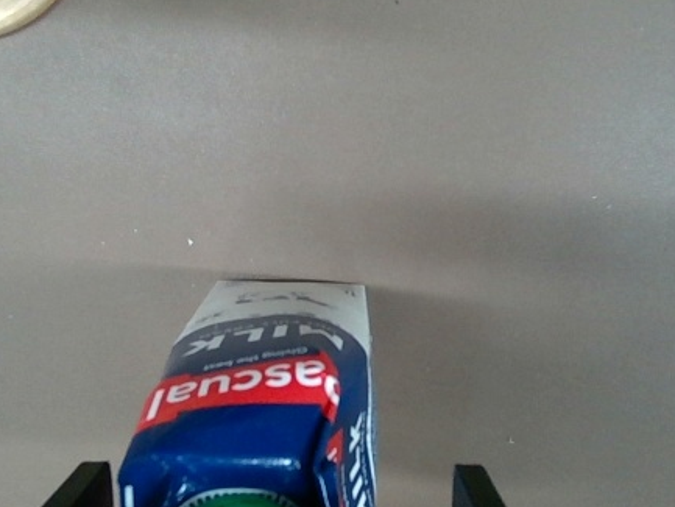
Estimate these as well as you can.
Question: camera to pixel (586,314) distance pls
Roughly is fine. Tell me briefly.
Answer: Roughly 0.31m.

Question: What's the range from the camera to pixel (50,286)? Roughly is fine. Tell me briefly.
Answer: Maybe 0.30m.

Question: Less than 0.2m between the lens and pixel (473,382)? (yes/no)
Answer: no

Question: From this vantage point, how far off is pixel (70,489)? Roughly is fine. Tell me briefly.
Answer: Depth: 0.13m.

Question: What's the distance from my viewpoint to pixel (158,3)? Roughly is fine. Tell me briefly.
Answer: Approximately 0.28m.

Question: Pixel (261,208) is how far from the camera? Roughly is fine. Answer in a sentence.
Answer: The depth is 0.30m.

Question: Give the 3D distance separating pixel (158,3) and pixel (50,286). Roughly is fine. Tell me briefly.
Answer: Around 0.15m.

